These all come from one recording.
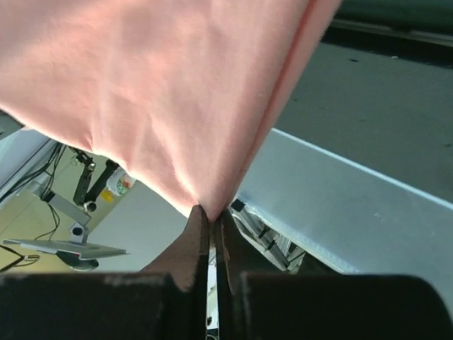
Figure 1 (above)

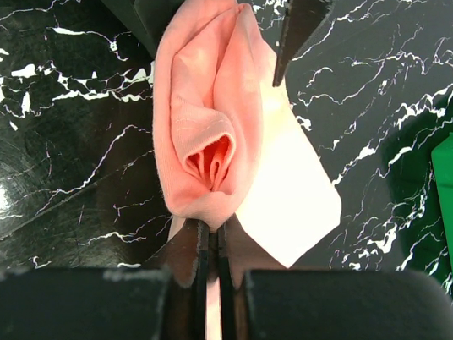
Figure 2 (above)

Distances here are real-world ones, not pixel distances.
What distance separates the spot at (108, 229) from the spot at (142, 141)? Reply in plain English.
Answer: The spot at (108, 229) and the spot at (142, 141) sit about 0.071 meters from each other.
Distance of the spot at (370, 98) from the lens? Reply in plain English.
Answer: The spot at (370, 98) has a depth from the camera of 0.380 meters.
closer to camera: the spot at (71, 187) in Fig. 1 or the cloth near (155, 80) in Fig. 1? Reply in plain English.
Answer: The spot at (71, 187) in Fig. 1 and the cloth near (155, 80) in Fig. 1 differ in depth, and the closer of them is the cloth near (155, 80) in Fig. 1.
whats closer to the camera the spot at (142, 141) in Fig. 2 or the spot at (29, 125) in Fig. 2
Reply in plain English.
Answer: The spot at (142, 141) in Fig. 2 and the spot at (29, 125) in Fig. 2 differ in depth, and the closer of them is the spot at (29, 125) in Fig. 2.
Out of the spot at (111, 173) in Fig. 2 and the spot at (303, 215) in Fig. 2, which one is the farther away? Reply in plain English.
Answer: Ranking the spot at (111, 173) in Fig. 2 and the spot at (303, 215) in Fig. 2 by depth, the farther comes out as the spot at (303, 215) in Fig. 2.
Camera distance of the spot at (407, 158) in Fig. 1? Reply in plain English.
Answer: The camera's distance to the spot at (407, 158) in Fig. 1 comes out to 0.231 meters.
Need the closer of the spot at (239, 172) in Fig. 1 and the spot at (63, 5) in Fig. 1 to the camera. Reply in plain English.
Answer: From the camera's viewpoint, the closer of the spot at (239, 172) in Fig. 1 and the spot at (63, 5) in Fig. 1 is the spot at (239, 172) in Fig. 1.
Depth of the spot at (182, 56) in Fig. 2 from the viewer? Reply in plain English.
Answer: Measured from the camera, the spot at (182, 56) in Fig. 2 is 0.197 meters away.
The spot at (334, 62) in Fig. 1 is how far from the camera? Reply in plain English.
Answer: The camera sees the spot at (334, 62) in Fig. 1 at a depth of 0.208 meters.
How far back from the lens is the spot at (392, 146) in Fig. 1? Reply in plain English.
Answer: The camera is separated from the spot at (392, 146) in Fig. 1 by 0.232 meters.
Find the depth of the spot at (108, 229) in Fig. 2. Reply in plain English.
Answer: The spot at (108, 229) in Fig. 2 has a depth from the camera of 0.245 meters.
